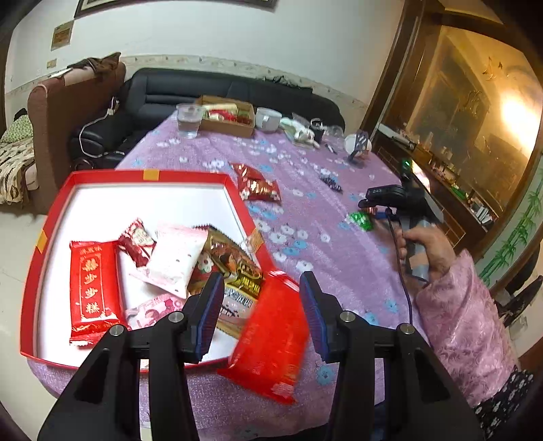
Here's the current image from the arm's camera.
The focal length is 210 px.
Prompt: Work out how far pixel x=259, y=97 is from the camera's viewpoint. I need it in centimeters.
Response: 139.1

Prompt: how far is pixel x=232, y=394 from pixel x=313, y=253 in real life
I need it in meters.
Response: 0.210

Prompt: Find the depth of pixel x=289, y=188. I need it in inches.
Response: 15.9

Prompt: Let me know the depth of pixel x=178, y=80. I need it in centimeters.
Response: 120.1

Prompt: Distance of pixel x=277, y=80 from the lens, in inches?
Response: 57.5

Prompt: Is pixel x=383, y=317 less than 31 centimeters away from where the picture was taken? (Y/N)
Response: Y

